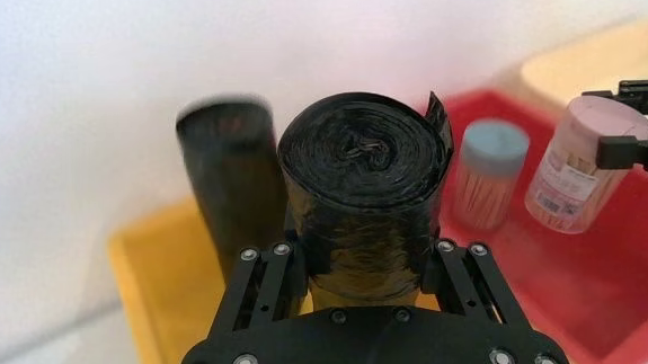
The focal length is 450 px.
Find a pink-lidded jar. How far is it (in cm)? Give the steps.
Location: (569, 191)
Edges: (541, 221), (621, 104)
Apparent span = sqrt((621 - 541)**2 + (221 - 104)**2) = 142 px
Real span ~ 8.6 cm
Depth = focal length * real span / apparent span = 450 * 8.6 / 142 = 27.3 cm
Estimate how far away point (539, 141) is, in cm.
40.3
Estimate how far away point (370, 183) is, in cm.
12.2
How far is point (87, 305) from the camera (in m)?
0.32
